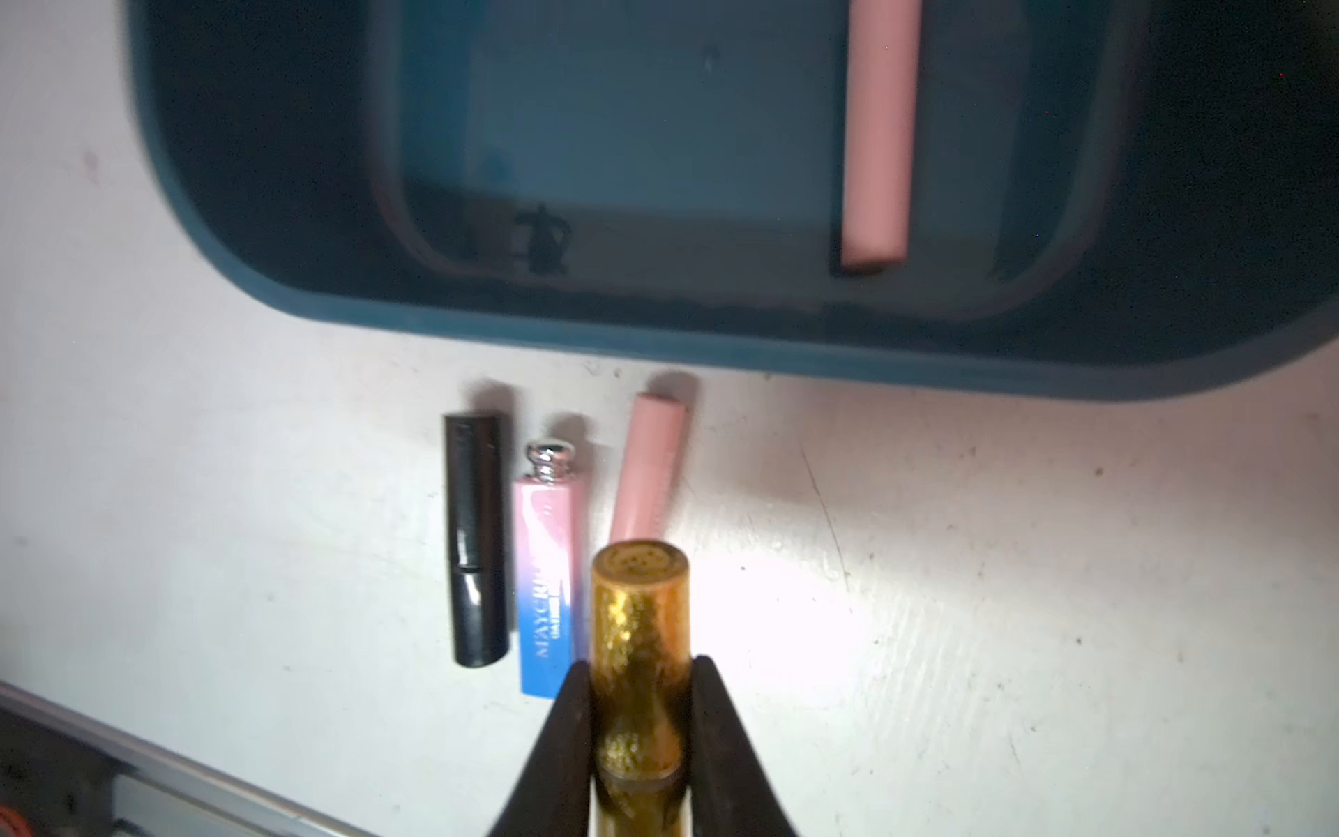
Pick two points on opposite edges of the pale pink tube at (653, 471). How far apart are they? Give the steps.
Real size ≈ 1.9 cm
Edge pixels: (621, 466), (678, 476)
Size in pixels = √((678 - 621)² + (476 - 466)²) = 58 px
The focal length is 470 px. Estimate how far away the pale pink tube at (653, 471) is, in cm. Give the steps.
Depth = focal length × real size / size in pixels = 470 × 1.9 / 58 = 15.4 cm
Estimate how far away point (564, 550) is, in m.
0.152
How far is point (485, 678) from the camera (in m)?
0.184
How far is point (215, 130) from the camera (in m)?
0.113
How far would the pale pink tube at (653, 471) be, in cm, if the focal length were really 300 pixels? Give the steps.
Depth = focal length × real size / size in pixels = 300 × 1.9 / 58 = 9.8 cm
